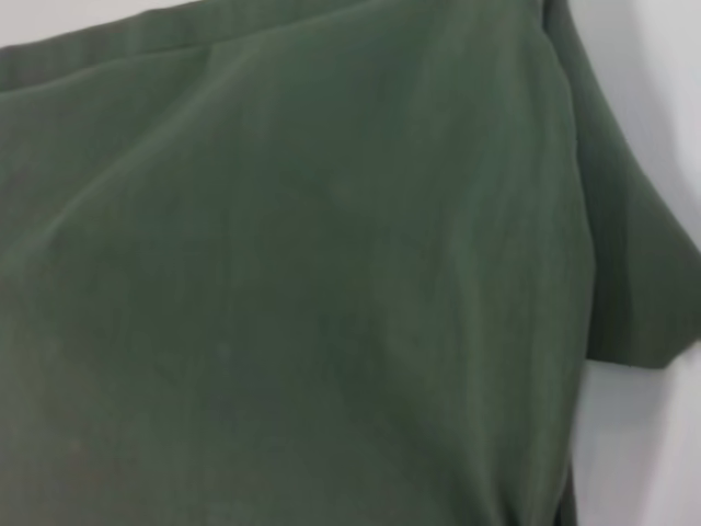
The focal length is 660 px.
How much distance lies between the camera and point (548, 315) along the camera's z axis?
0.203m

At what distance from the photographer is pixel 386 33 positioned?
257mm

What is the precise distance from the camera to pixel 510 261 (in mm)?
210

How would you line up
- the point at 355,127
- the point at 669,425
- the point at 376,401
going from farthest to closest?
the point at 355,127, the point at 376,401, the point at 669,425

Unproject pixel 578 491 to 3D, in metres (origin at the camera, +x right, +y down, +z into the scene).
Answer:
(0.063, 0.064, 0.190)

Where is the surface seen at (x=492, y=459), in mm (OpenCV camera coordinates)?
(40, 58, 199)

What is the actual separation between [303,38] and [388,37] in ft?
0.120

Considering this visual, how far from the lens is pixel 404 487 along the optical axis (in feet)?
0.679

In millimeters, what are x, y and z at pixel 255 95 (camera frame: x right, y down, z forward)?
(-40, -68, 266)

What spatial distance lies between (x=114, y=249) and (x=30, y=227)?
5.3cm

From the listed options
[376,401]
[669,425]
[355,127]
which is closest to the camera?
[669,425]

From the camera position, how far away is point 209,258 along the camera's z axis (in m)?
0.252

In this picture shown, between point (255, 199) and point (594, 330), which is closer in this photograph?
point (594, 330)

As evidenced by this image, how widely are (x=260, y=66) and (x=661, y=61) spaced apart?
149 mm

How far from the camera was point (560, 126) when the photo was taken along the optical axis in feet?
0.719

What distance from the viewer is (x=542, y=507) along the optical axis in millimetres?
192

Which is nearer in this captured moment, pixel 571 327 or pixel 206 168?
pixel 571 327

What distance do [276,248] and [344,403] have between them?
6.3 cm

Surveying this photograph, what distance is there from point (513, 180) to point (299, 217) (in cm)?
7.8

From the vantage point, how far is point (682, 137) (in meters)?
0.210

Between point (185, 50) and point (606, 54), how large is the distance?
0.569 feet

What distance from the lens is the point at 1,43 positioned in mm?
338
